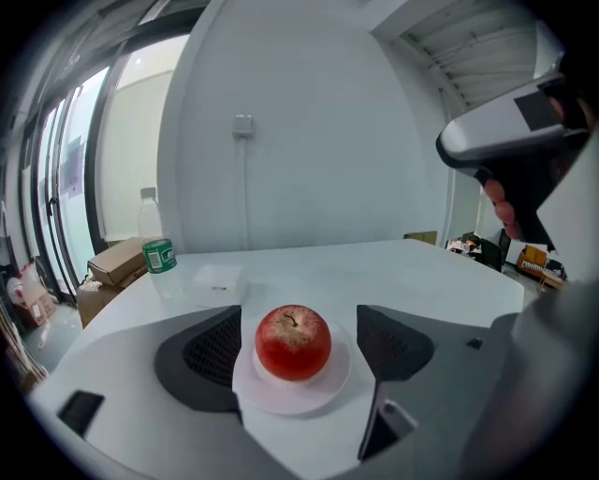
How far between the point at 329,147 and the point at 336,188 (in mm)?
200

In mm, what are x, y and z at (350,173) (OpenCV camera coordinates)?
(248, -324, 655)

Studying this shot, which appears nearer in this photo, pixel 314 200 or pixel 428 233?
pixel 314 200

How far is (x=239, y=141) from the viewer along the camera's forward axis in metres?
0.478

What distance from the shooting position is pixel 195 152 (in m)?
0.435

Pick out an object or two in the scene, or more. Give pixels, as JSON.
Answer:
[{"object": "apple", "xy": [292, 340]}]

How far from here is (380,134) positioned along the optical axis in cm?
64.5

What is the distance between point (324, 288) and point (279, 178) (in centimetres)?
47.1

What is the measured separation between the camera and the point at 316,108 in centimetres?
51.9

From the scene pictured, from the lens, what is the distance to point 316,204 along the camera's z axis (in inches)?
25.46

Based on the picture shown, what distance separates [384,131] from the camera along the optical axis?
0.647 m

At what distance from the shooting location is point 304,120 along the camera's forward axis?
20.64 inches

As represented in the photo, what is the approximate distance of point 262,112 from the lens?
46.7 centimetres

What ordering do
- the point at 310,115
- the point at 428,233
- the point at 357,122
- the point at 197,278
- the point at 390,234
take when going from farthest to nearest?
the point at 428,233 > the point at 390,234 > the point at 357,122 > the point at 310,115 > the point at 197,278

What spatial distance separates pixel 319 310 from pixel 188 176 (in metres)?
0.654

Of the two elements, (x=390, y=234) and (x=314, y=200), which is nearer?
(x=314, y=200)

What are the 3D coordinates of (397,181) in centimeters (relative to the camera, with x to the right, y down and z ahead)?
(61.0, -36.1, 76.3)

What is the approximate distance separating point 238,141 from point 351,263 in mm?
632
